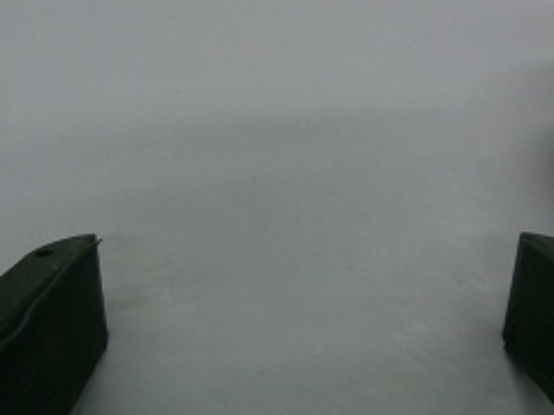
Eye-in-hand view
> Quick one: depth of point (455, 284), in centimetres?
approx. 9.5 centimetres
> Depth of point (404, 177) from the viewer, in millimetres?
approx. 121 millimetres
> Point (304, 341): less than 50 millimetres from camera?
no
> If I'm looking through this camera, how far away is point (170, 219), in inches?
approx. 4.0 inches
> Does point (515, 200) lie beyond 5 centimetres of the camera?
yes
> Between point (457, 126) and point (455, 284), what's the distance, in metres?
approx. 0.052 metres
